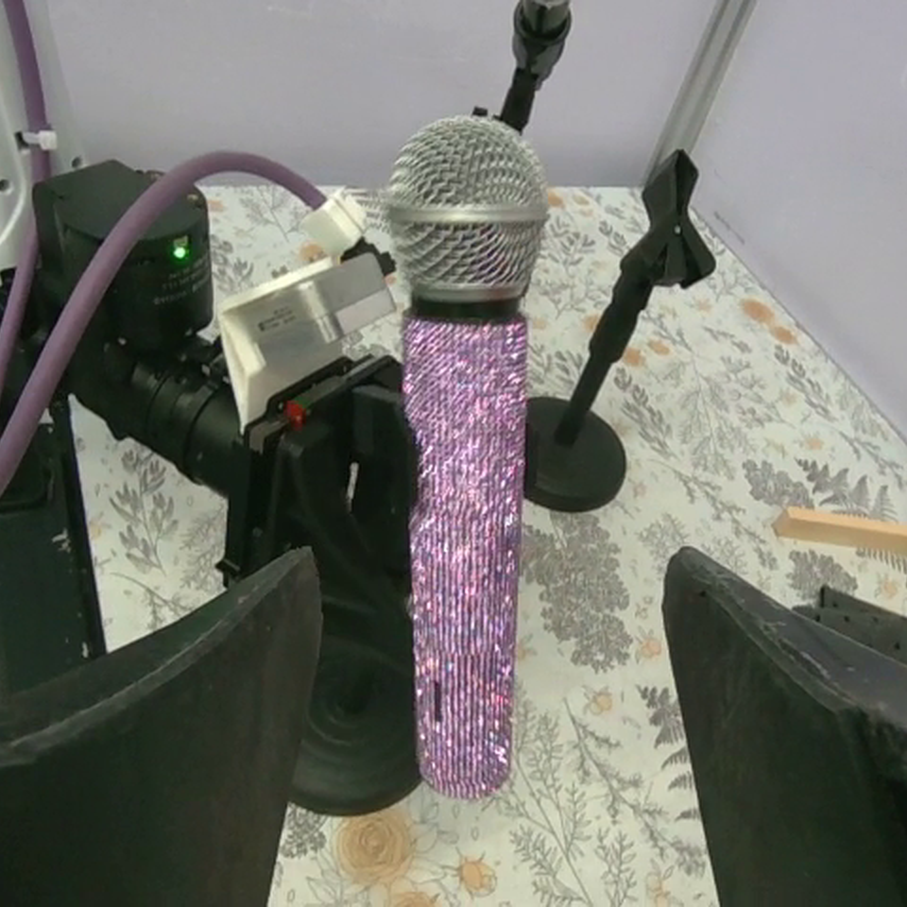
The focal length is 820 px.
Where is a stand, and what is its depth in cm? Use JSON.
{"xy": [579, 454], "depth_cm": 62.6}
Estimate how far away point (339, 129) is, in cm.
83.2
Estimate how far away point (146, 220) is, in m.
0.298
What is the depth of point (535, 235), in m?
0.244
